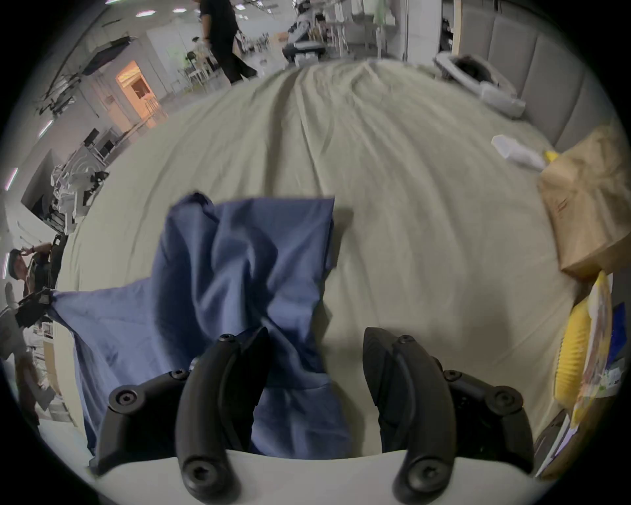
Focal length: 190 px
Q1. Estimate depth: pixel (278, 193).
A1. Estimated at 154 millimetres.

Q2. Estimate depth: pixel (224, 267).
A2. Estimated at 133 millimetres.

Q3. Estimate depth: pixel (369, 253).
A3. Estimated at 123 millimetres.

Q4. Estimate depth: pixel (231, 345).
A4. Estimated at 77 millimetres.

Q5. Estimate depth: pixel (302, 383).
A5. Estimated at 101 millimetres.

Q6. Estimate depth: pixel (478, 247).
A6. Estimated at 112 millimetres.

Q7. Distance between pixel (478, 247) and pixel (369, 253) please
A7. Estimated: 93 millimetres.

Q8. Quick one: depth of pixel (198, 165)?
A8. It's roughly 199 millimetres from the lens.

